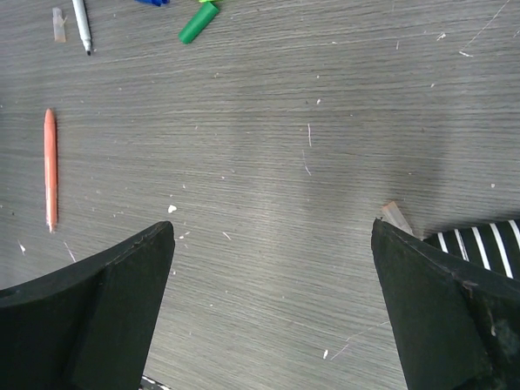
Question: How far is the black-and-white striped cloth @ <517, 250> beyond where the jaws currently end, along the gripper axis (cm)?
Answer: 1.1 centimetres

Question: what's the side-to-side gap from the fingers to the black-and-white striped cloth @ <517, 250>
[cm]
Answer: 13.8 centimetres right

